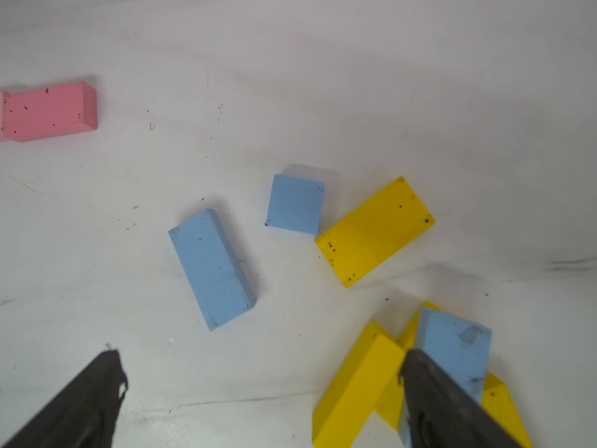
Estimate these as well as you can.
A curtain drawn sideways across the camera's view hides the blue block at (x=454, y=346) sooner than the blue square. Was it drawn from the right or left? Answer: Right.
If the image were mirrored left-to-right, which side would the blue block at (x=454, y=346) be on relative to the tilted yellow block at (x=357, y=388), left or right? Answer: Left.
